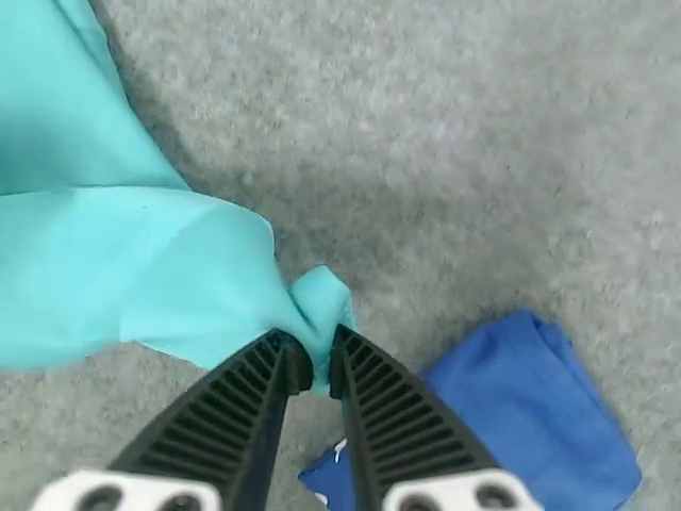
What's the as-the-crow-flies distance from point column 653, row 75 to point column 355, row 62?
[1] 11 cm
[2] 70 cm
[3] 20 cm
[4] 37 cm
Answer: [3]
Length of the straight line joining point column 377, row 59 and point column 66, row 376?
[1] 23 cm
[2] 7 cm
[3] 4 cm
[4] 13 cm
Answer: [1]
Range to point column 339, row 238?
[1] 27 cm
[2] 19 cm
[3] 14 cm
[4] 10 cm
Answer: [1]
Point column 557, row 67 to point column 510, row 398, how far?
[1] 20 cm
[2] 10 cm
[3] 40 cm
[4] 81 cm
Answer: [1]
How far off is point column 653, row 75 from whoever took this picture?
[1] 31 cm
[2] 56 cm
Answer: [1]
